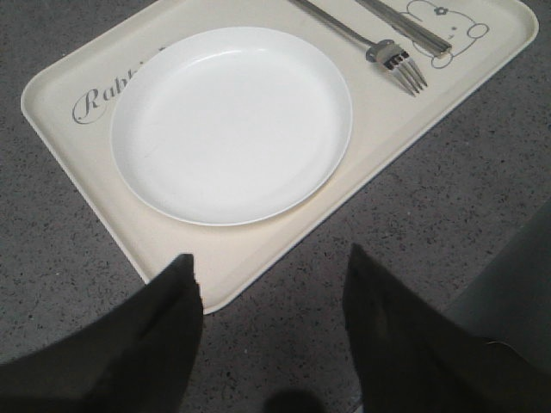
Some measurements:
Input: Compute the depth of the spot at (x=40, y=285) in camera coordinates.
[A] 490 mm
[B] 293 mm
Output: [B]
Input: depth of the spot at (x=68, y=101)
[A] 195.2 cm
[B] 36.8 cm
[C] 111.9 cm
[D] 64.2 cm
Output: [B]
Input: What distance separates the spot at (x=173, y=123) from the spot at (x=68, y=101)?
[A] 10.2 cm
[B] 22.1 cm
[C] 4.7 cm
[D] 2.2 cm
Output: [A]
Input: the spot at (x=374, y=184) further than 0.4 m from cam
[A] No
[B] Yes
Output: [A]
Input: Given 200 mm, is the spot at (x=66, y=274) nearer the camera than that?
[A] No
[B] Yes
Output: [A]
